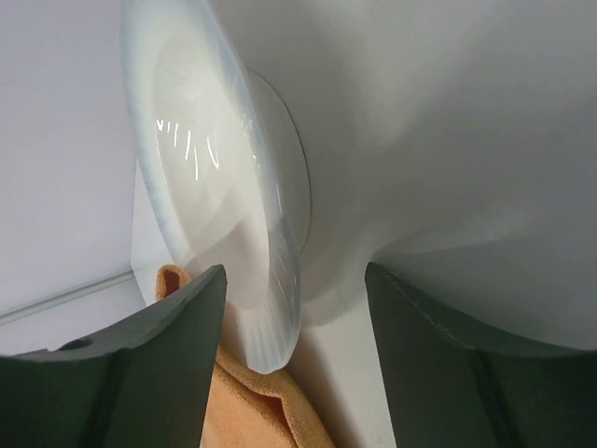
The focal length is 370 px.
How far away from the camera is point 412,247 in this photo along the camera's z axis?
126 millimetres

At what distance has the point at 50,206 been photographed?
509mm

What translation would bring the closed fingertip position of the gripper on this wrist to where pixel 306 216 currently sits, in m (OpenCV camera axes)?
(0.005, -0.024, 0.023)

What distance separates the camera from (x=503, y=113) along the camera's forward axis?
0.09 meters

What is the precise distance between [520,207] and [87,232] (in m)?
0.71

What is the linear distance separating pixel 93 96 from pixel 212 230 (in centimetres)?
20.8

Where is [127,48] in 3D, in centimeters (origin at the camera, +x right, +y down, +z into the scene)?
(-10.2, -10.7, 21.4)

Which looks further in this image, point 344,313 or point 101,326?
point 101,326

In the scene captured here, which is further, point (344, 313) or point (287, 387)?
point (287, 387)

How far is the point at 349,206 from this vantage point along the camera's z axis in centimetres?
14.8

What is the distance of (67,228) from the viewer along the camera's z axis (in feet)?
1.97

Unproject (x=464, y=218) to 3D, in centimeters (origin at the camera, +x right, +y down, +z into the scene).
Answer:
(4.8, -0.3, 10.6)

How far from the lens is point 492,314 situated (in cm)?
10.8

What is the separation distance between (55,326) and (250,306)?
3.144ft

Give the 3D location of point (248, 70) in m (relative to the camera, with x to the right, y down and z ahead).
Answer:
(-0.025, -0.076, 0.175)

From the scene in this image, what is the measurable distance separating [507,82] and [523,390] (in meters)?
0.07

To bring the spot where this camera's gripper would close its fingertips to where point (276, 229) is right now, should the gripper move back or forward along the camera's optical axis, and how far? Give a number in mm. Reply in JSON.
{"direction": "back", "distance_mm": 21}

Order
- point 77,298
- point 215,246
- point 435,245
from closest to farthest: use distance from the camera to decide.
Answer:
point 435,245, point 215,246, point 77,298

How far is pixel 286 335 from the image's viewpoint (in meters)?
0.15

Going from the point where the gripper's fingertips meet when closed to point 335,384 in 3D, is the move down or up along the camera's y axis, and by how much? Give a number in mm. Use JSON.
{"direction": "down", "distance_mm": 69}

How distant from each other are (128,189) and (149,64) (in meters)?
0.40

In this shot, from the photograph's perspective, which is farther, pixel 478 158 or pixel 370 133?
pixel 370 133

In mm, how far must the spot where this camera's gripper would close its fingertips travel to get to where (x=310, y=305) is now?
57

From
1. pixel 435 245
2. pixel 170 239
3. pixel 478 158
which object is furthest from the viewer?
pixel 170 239

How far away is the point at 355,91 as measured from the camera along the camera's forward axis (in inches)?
4.88

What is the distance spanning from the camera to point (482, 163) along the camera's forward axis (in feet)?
0.32

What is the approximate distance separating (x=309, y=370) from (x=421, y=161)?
161 millimetres
